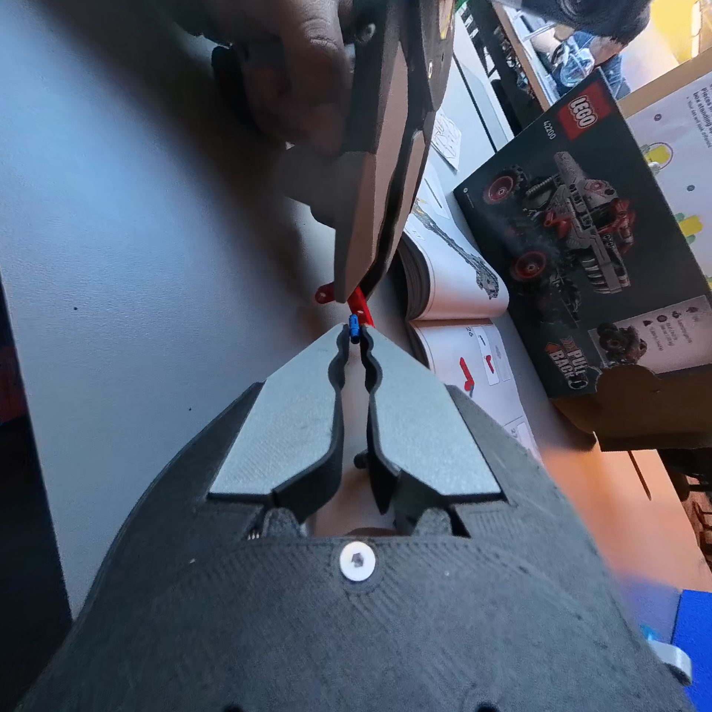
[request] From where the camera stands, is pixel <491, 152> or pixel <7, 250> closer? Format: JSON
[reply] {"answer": "pixel <7, 250>"}
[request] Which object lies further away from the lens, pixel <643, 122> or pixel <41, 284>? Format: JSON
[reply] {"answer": "pixel <643, 122>"}
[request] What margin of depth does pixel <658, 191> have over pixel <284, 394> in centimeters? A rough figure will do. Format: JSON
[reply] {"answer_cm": 15}
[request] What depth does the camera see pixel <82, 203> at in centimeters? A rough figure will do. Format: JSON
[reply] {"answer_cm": 12}
